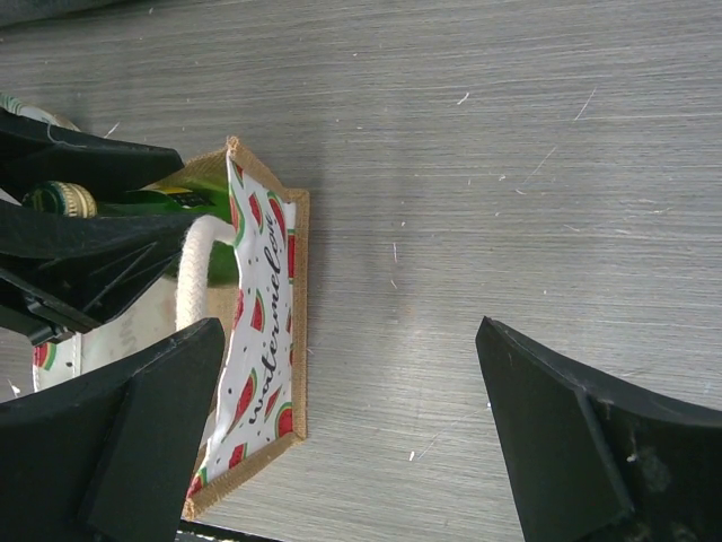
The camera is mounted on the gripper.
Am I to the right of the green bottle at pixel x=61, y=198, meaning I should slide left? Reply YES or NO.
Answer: YES
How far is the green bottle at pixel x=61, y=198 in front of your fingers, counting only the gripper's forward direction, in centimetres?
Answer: approximately 7.0 cm
